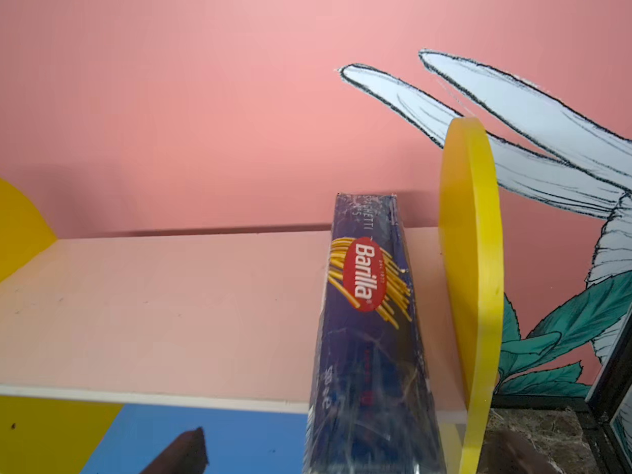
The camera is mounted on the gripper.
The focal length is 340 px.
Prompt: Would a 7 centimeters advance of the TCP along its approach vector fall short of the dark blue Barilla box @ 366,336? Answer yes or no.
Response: Yes

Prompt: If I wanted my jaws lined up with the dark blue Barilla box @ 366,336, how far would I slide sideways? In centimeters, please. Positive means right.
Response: 1.3

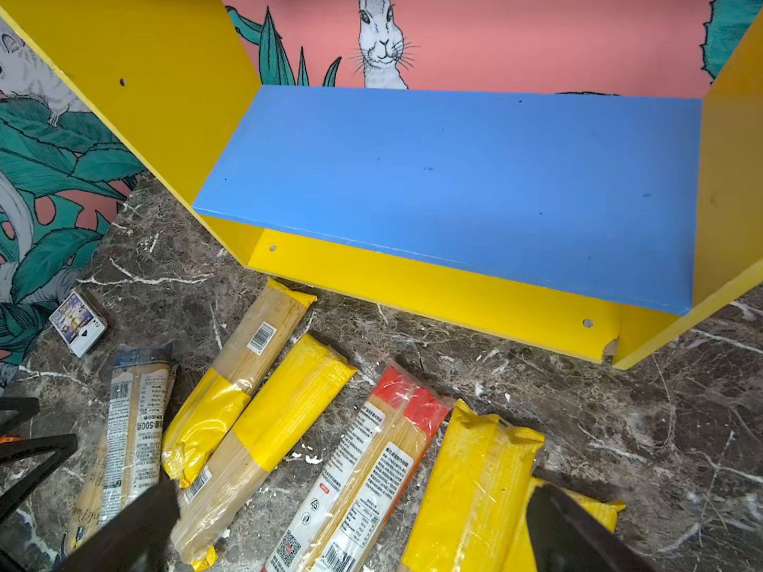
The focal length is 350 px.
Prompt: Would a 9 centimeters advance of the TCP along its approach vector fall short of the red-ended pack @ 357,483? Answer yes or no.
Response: Yes

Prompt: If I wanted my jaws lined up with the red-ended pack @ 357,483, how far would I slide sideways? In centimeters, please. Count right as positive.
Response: 0.7

